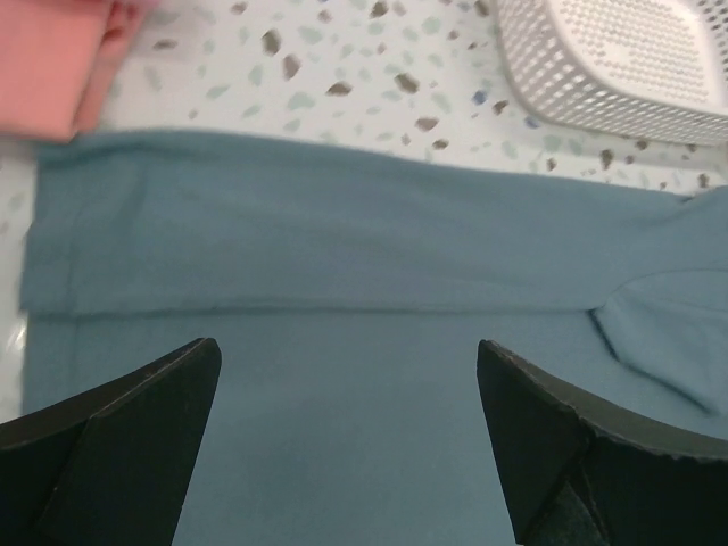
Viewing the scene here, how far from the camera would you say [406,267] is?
0.331 m

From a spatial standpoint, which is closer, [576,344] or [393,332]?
[393,332]

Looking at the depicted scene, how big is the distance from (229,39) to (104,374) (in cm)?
24.5

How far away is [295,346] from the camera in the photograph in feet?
0.953

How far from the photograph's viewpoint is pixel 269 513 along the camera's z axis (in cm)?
26.4

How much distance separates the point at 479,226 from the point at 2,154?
1.060ft

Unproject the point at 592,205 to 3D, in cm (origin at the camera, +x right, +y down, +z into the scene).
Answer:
(20.6, -6.7, 41.2)

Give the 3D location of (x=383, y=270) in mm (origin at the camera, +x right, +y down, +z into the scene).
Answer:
(9, -5, 324)

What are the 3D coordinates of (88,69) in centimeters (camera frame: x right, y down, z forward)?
(-16.3, -11.9, 25.2)

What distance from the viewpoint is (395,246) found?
13.06 inches

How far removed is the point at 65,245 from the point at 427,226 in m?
0.240

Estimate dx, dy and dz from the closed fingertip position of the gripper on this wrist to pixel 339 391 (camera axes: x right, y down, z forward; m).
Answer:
(-0.013, 0.052, 0.146)

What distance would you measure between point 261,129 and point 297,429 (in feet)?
0.680

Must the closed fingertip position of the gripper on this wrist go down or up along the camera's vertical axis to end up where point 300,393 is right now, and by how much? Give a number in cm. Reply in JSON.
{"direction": "down", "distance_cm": 5.0}

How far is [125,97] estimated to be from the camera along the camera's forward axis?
28.7 cm

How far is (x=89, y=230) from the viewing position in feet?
0.863

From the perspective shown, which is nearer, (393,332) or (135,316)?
(135,316)

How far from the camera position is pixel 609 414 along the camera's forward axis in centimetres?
8.5

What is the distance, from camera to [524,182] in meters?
0.389

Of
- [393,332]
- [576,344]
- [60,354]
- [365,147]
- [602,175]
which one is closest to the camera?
[60,354]

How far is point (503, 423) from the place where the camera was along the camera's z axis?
4.76 inches

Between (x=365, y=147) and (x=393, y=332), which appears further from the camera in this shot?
(x=365, y=147)

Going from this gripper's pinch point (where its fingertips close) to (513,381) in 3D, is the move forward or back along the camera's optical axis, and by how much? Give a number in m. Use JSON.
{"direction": "back", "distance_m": 0.036}

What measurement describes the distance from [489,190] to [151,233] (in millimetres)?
261

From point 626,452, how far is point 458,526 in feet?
0.920

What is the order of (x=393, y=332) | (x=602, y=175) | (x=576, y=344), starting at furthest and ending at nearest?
(x=602, y=175) → (x=576, y=344) → (x=393, y=332)

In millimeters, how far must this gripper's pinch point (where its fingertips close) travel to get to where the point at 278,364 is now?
149
